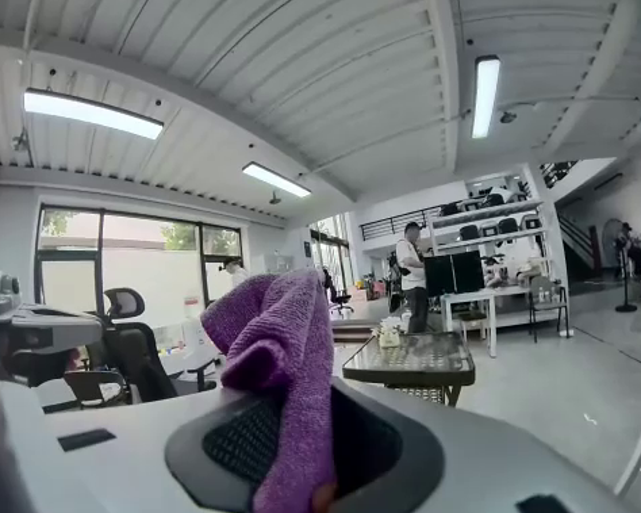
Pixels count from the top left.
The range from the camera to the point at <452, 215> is 2894 millimetres.
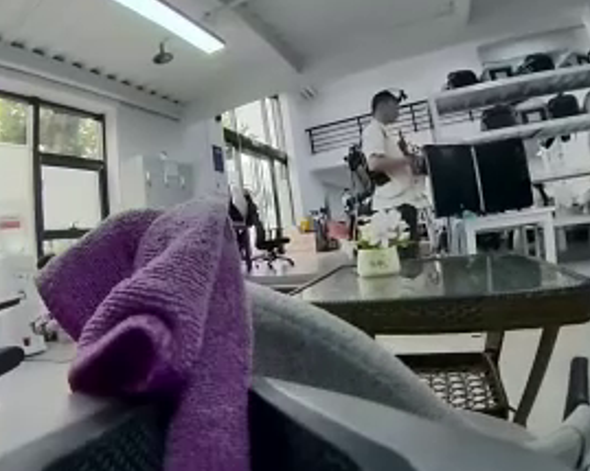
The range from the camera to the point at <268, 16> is 2903 millimetres.
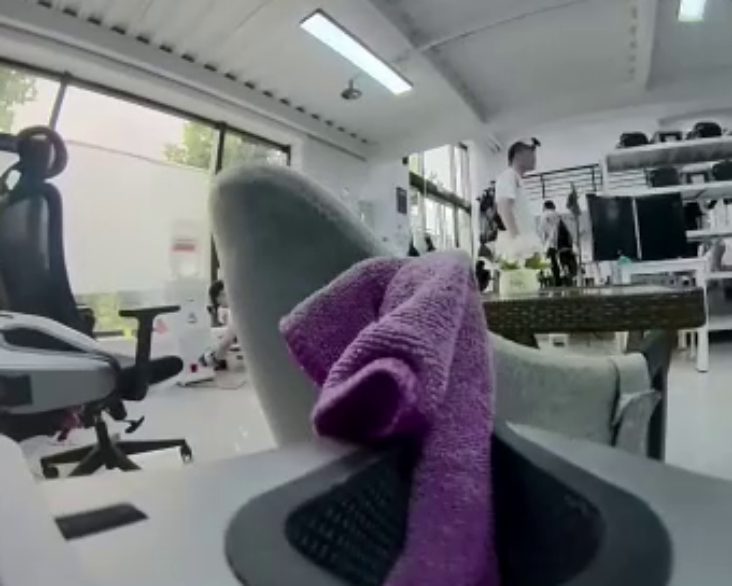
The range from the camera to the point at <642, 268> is 1673 millimetres.
